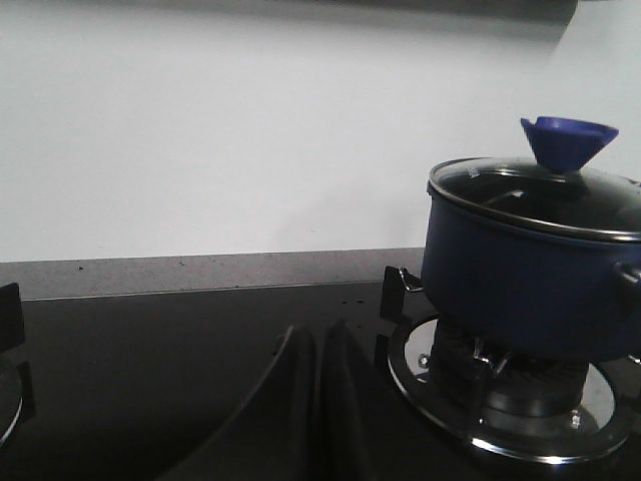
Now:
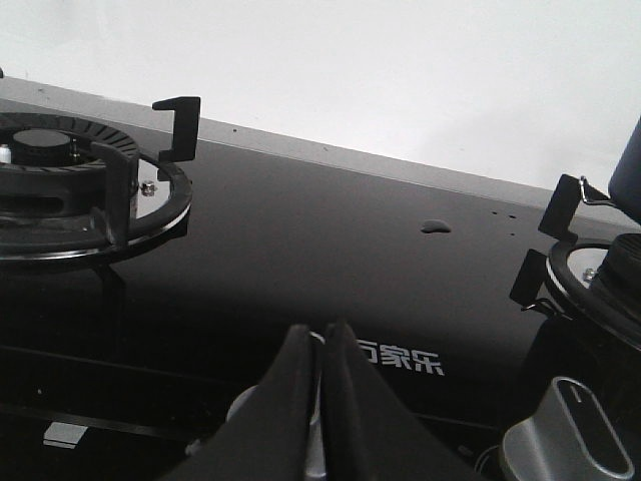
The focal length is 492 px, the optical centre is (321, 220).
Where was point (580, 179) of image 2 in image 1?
[400, 270]
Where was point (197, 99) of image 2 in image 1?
[15, 284]
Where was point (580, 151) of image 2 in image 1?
[416, 210]
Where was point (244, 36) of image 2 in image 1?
[69, 176]
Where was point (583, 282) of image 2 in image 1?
[419, 371]
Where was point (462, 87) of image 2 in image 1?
[298, 178]
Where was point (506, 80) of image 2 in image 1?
[335, 164]
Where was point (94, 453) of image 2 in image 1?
out of view
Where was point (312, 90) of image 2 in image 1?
[155, 210]
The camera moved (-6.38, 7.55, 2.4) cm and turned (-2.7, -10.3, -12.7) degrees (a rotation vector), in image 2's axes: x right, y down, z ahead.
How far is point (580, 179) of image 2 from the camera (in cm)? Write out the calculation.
Same point in image 1: (400, 270)
Lens distortion: small
Corrected for the turn = (400, 270) rotated by (2.7, 10.3, 12.7) degrees = (482, 275)
Parallax in x = 482 - 580 = -98 px
Pixels from centre = 482 - 321 = 161 px
Depth = (focal length * move right - pixels from centre * move ahead) / parallax = (492 * (-6.38) - 161 * 2.4) / (-98) = (-3138.96 - 386.4) / (-98) = -3525.36 / (-98) = 36.0 cm
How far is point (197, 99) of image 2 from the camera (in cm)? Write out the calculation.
Same point in image 1: (15, 284)
Lens distortion: small
Corrected for the turn = (15, 284) rotated by (2.7, 10.3, 12.7) degrees = (123, 203)
Parallax in y = 203 - 99 = 104 px
Pixels from centre = 203 - 220 = -17 px
Depth = (focal length * move down - pixels from centre * move ahead) / parallax = (492 * 7.55 - (-17) * 2.4) / 104 = (3714.6 - (-40.8)) / 104 = 3755.4 / 104 = 36.1 cm
